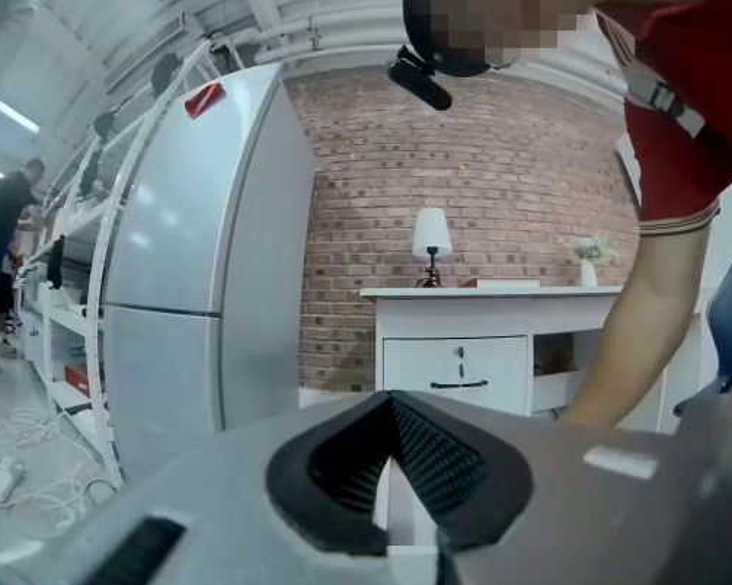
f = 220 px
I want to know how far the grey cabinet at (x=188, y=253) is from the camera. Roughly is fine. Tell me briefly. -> Estimated at 45 cm.
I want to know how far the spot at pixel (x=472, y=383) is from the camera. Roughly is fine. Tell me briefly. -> Estimated at 39 cm.
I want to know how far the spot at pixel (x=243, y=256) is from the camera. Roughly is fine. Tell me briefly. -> Estimated at 55 cm.
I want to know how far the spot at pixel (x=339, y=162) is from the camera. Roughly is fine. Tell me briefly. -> Estimated at 111 cm.
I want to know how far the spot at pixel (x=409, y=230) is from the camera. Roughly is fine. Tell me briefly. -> Estimated at 101 cm.
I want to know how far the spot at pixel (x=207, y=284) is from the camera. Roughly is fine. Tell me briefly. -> Estimated at 43 cm.
